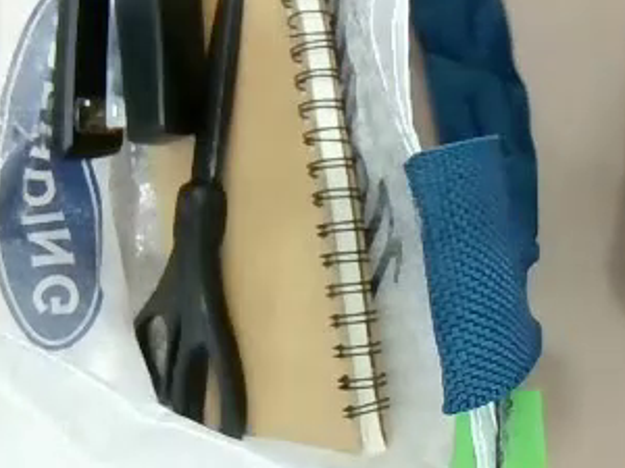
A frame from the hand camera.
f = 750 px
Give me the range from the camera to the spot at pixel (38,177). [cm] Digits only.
35.0
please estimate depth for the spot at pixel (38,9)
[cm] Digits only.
35.6
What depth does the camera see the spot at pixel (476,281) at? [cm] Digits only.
12.7
